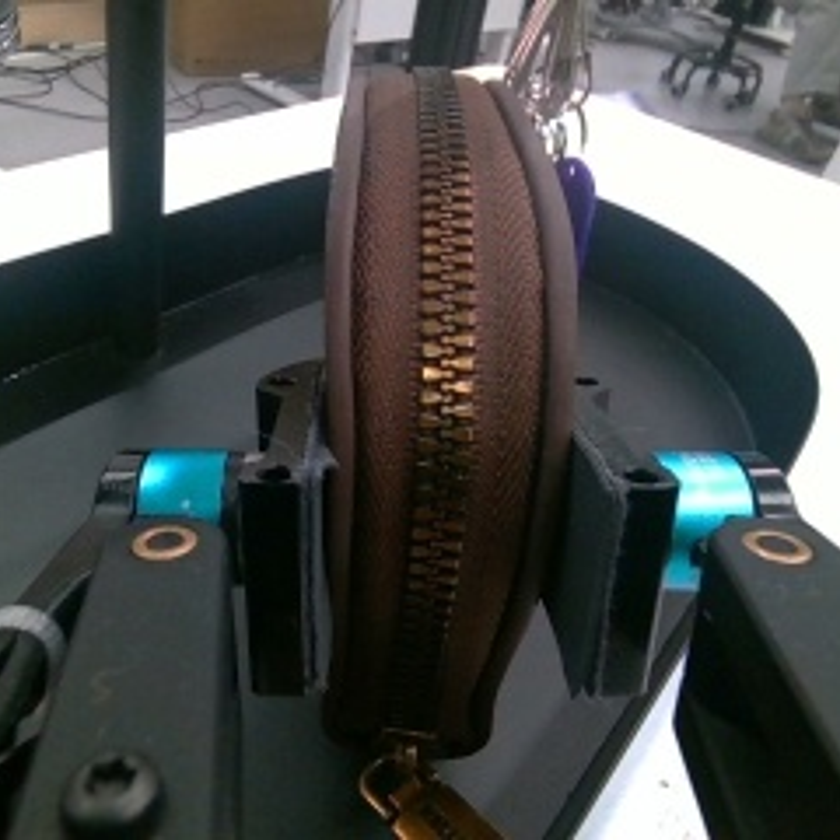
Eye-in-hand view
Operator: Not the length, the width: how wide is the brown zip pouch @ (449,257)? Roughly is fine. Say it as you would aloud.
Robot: three centimetres
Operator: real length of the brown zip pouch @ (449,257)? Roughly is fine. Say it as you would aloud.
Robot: nine centimetres
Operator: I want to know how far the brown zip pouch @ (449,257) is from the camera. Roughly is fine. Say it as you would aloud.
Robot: eight centimetres
